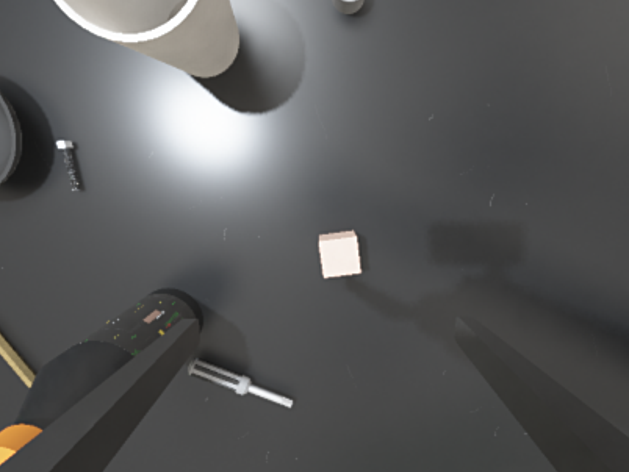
* **dist the cube at (338, 253) to the bottle at (85, 371) (cm):** 17.4
* **est. distance the cup at (149, 3) to the screwdriver at (230, 380) (cm):** 29.6
* **depth of the cube at (338, 253) (cm):** 26.5
* **the screwdriver at (230, 380) depth from viewpoint (cm):** 30.2
